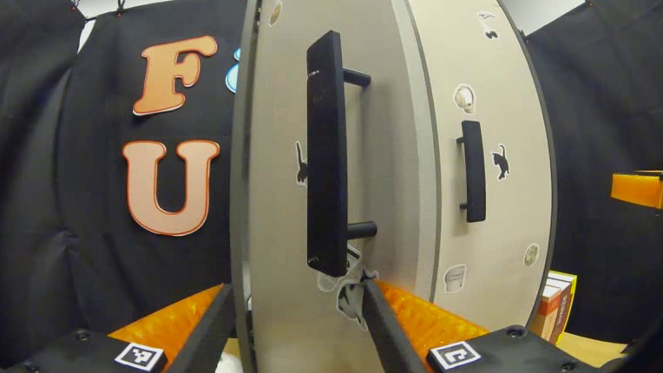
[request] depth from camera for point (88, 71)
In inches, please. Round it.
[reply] 22 inches
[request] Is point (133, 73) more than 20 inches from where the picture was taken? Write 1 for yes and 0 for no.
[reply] 1
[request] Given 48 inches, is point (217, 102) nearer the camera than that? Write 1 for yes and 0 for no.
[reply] 1
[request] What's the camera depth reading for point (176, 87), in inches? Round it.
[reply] 28 inches
